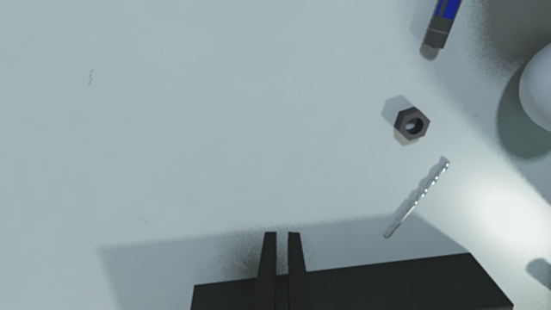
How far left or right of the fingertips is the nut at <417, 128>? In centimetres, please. 7.8 centimetres to the right.
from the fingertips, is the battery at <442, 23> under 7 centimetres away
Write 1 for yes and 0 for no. 0
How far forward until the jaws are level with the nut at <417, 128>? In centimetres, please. Approximately 11.2 centimetres.
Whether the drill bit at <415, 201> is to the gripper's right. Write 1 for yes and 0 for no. 1
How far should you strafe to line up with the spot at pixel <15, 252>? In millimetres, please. 167 millimetres to the left.
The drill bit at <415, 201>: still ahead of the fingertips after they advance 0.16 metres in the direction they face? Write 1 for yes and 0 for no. 0
